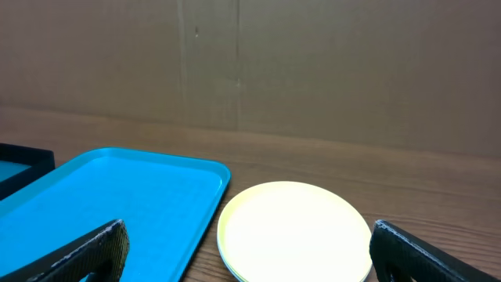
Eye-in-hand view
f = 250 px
* **end effector lateral offset to the tray at 157,190:** Left: 15.1 centimetres
* **forward gap from fingertips along the gripper's pointing direction to the tray at 157,190:** 27.2 centimetres
